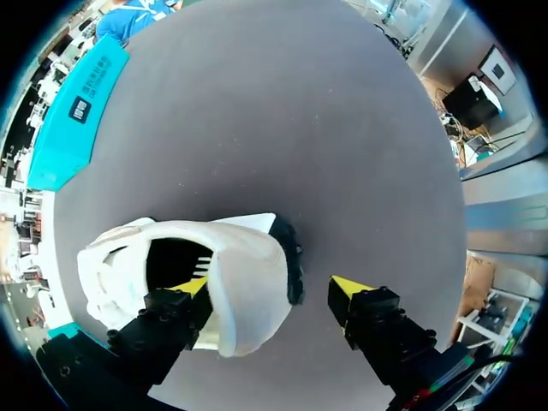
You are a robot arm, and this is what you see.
farther from viewpoint pixel (389, 241) vs pixel (192, 336): pixel (389, 241)
measured depth of the single white shoe at (248, 291): 6.8 centimeters
pixel (226, 240) distance to camera: 8.8 centimeters
farther one between pixel (216, 240) and pixel (362, 224): pixel (362, 224)
pixel (263, 95) depth value: 19.0 centimeters
